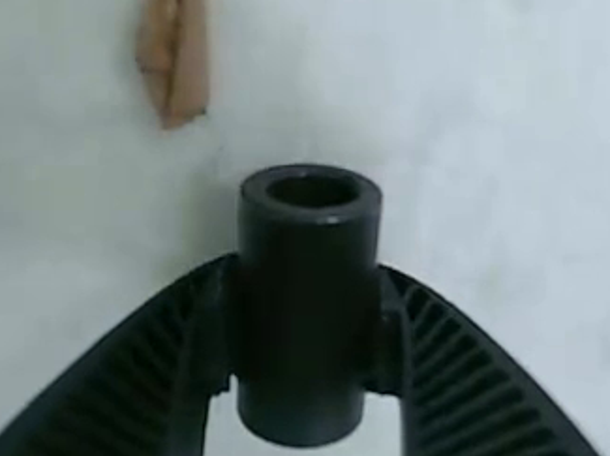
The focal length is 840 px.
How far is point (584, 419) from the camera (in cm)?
13.8
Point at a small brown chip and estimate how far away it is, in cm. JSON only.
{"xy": [175, 38], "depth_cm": 10.7}
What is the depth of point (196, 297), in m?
0.114
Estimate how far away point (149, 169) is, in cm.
11.9
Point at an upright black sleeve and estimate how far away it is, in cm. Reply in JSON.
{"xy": [308, 291], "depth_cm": 10.9}
